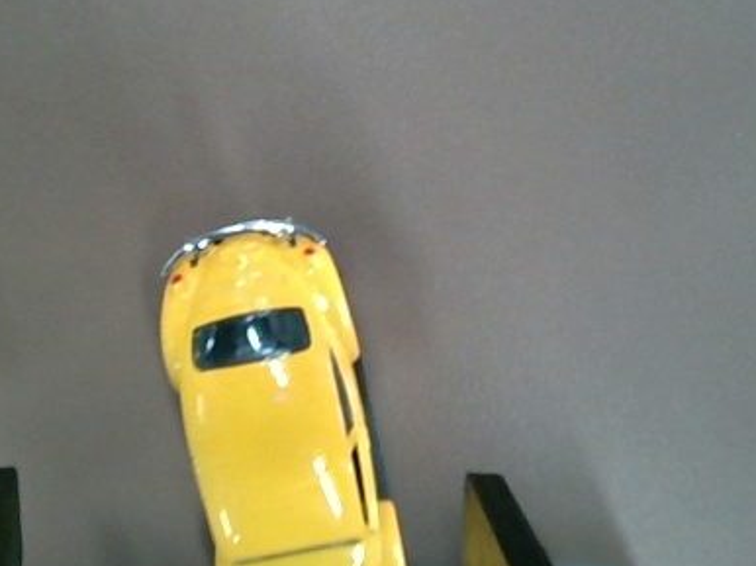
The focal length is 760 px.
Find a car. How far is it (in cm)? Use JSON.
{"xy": [257, 328], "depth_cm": 17.1}
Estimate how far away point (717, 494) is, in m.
0.20
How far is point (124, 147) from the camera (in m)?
0.19
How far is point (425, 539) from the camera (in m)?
0.20
